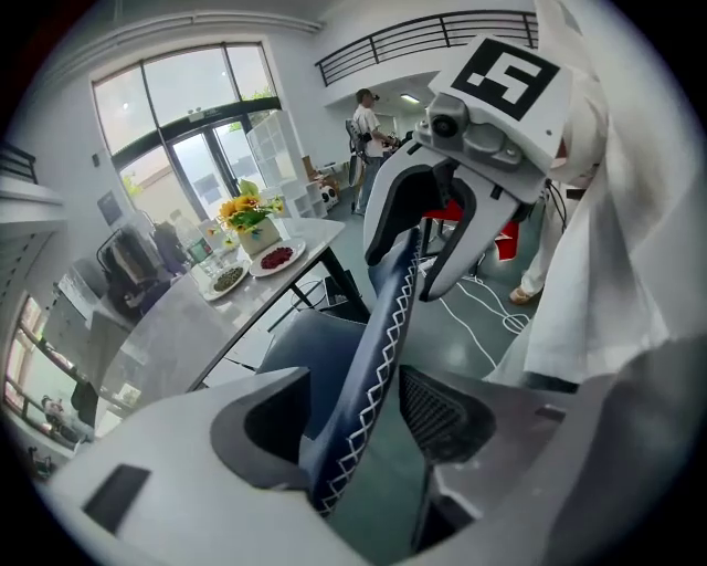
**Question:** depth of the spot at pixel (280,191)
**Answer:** Roughly 236.4 cm.

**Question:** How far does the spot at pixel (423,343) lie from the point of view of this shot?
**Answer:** 92.0 cm, roughly.

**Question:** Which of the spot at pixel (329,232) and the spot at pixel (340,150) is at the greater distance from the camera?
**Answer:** The spot at pixel (340,150), I'd say.

